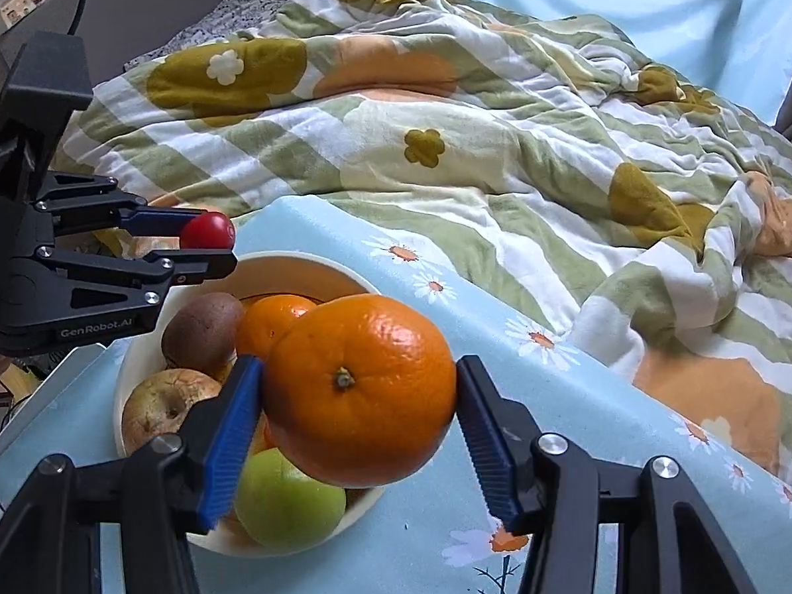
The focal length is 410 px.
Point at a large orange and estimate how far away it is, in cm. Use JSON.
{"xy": [360, 382], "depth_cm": 10.2}
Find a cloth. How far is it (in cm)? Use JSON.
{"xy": [603, 194], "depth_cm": 51.3}
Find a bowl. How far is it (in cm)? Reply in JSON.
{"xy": [315, 278], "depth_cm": 27.5}
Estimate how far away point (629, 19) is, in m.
0.883
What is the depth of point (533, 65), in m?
0.681
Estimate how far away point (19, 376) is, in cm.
71.5
